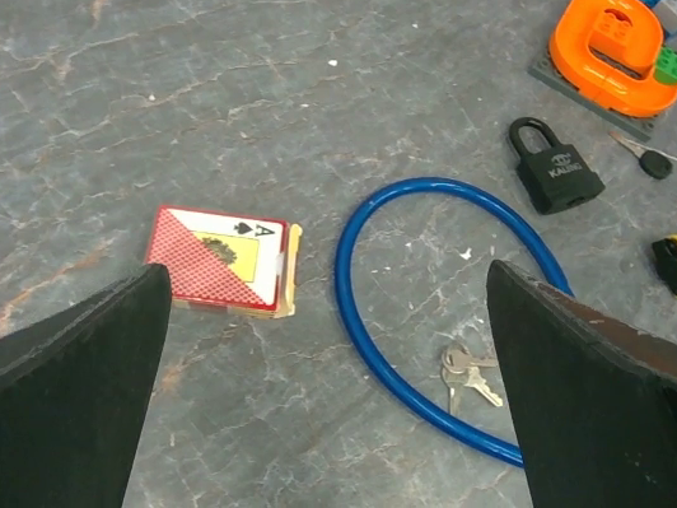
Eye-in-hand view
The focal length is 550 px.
Physically, the black padlock seen at (x=561, y=183) is about 9.1 cm in length.
The true width of the black padlock seen at (x=561, y=183) is 5.2 cm.
